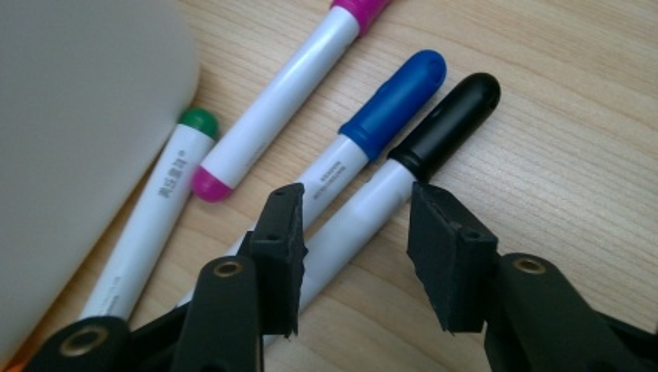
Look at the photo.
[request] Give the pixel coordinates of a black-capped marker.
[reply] (435, 140)
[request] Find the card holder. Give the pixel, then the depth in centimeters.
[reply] not in the image
